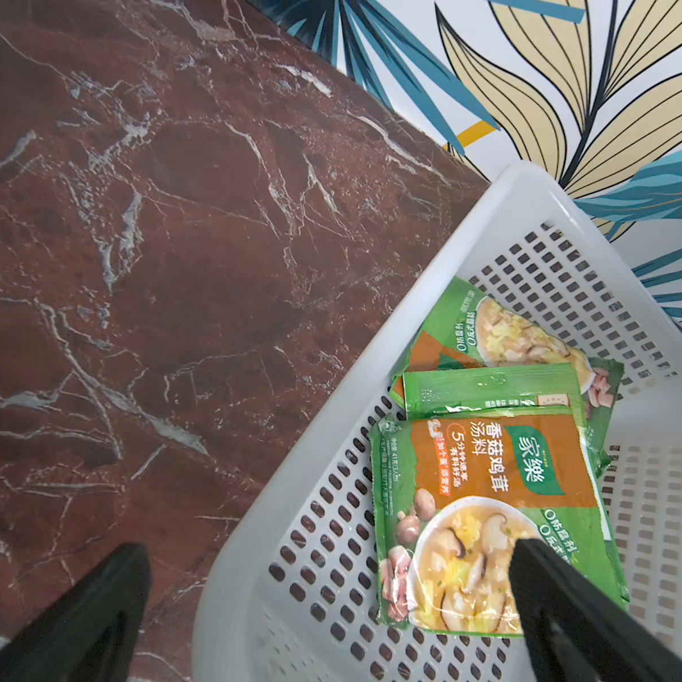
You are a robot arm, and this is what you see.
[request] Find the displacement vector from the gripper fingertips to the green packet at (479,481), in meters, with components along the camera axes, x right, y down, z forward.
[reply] [0.101, 0.039, 0.162]
